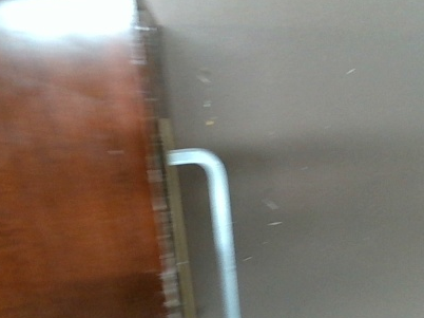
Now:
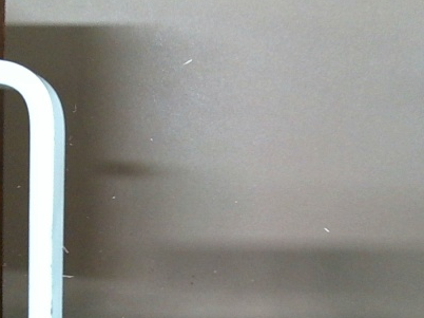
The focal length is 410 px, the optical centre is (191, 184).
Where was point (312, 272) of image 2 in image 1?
out of view
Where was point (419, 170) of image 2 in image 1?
out of view
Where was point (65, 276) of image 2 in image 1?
[281, 219]
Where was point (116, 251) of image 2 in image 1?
[313, 199]
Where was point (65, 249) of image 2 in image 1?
[280, 202]
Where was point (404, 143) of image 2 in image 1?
out of view
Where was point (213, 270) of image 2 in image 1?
[376, 201]
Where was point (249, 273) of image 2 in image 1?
[398, 199]
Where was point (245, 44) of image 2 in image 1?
[394, 51]
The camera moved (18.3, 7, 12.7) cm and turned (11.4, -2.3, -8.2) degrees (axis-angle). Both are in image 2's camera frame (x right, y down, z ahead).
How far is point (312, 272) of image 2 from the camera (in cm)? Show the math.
Match in image 1: out of view, so can't triangulate
Depth ≈ 27.0 cm
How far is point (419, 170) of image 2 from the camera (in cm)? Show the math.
Match in image 1: out of view, so can't triangulate
Depth ≈ 26.2 cm
